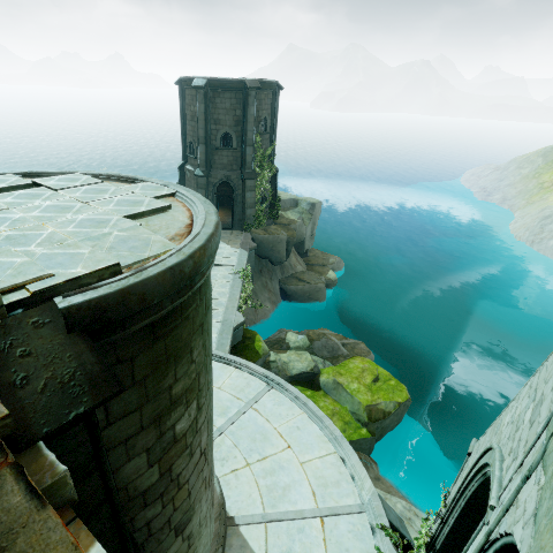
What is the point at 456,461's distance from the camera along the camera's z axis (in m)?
21.8

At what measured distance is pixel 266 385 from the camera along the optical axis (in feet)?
44.2

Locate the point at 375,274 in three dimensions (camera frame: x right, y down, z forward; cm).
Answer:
(1212, -8, 4721)

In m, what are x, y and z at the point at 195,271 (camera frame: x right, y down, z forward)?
(-0.96, -0.05, 4.24)

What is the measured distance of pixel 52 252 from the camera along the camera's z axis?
12.4ft

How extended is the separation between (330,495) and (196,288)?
8353 millimetres

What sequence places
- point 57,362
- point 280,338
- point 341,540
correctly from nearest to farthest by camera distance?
point 57,362
point 341,540
point 280,338

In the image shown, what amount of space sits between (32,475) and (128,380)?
169 cm

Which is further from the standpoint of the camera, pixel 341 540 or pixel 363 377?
pixel 363 377

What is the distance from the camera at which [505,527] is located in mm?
3585

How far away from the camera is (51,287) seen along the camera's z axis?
3191mm

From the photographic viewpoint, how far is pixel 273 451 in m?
11.0

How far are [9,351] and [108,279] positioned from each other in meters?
1.15

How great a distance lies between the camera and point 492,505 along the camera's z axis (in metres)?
4.25

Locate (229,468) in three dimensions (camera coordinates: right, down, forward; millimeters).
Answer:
(-1381, 5589, 10338)

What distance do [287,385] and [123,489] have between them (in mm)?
9251

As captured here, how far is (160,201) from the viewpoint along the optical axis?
5885mm

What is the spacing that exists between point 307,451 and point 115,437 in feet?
27.4

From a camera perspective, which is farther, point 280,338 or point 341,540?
point 280,338

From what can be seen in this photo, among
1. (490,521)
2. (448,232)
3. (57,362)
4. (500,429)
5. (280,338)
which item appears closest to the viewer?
(57,362)

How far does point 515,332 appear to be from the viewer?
116 feet

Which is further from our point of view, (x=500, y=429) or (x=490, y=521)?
(x=500, y=429)

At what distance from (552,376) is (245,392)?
33.2 feet
